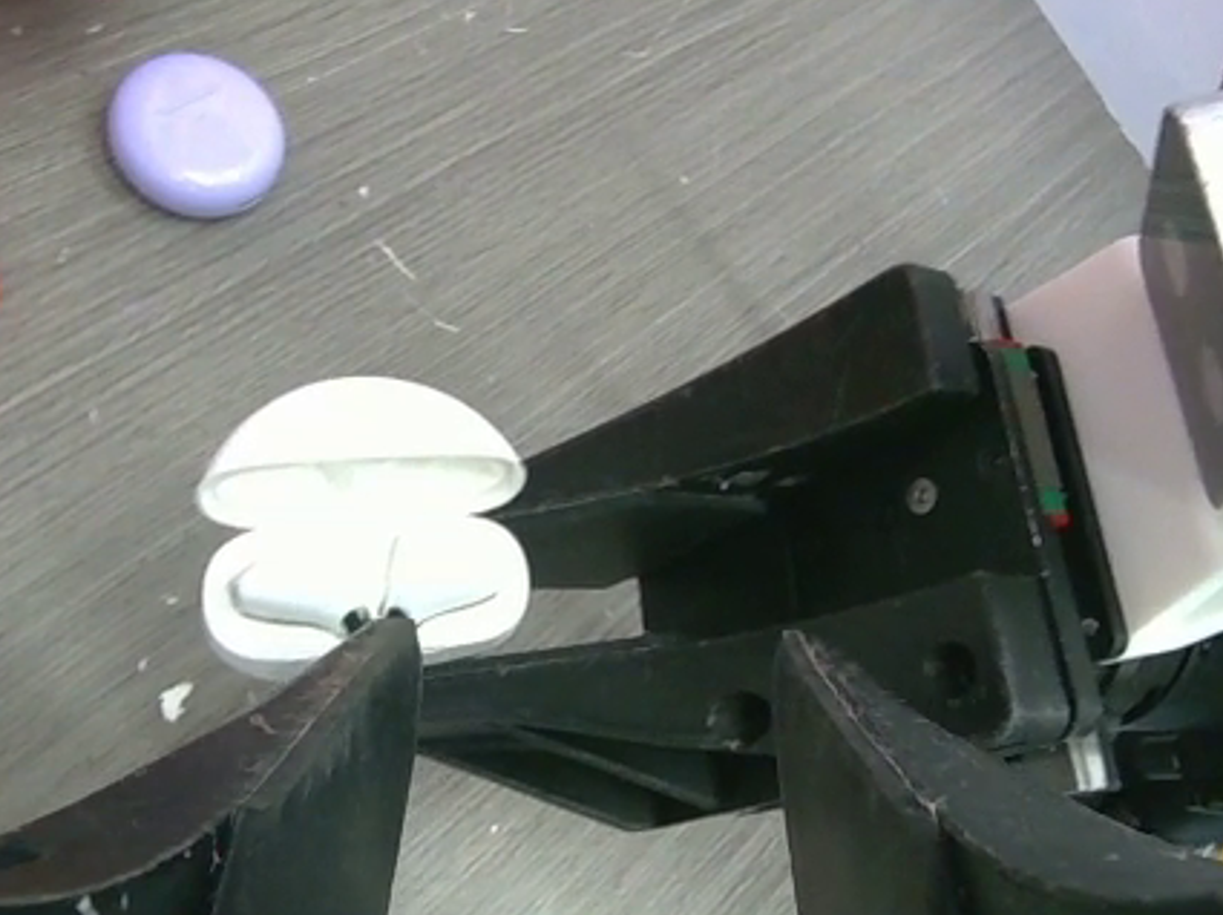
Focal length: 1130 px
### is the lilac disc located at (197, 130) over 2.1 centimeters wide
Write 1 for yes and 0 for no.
1

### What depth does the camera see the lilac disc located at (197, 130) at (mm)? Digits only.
321

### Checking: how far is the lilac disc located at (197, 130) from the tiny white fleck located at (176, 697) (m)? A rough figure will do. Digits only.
0.16

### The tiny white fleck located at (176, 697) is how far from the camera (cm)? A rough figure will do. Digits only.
30

